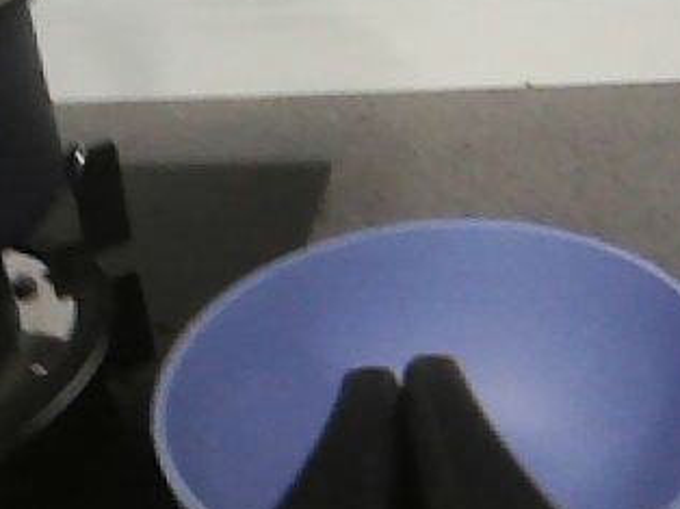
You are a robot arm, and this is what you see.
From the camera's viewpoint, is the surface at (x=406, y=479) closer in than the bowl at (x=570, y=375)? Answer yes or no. Yes.
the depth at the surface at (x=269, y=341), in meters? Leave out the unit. 0.328
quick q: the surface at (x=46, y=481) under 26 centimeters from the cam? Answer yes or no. No.
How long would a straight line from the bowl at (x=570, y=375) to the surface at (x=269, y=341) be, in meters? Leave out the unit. 0.096
